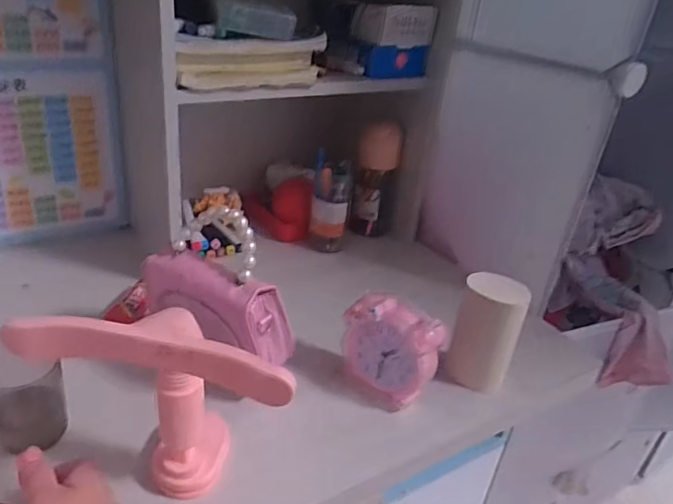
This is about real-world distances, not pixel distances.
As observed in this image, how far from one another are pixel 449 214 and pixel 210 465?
0.52 meters

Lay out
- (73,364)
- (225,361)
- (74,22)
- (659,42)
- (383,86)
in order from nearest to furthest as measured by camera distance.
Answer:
(225,361)
(73,364)
(74,22)
(383,86)
(659,42)

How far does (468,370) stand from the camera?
0.59 m

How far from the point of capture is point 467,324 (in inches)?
22.91

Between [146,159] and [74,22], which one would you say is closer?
[74,22]

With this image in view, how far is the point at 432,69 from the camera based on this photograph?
0.78 m

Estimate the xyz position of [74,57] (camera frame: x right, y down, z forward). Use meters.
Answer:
(-0.347, -0.259, 0.688)

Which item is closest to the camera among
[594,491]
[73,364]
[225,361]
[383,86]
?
[225,361]

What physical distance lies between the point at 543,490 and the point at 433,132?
0.81 m

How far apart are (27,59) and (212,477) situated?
1.838 ft

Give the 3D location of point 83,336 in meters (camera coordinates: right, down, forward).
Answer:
(-0.159, 0.053, 0.327)

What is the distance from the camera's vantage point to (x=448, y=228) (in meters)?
0.83

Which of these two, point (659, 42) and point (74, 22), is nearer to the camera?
point (74, 22)

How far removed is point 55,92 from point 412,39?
48.5cm

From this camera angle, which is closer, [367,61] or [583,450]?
[367,61]

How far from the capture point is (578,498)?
1.17 meters

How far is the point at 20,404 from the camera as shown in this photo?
44.6cm

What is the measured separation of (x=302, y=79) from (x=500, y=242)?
1.138 feet

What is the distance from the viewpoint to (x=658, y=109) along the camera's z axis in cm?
94.8

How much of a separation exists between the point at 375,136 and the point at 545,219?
0.29 metres

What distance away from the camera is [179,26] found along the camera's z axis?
2.133 feet

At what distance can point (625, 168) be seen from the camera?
1.00 metres

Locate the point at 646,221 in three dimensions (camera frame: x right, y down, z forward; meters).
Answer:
(0.512, -0.050, 0.940)
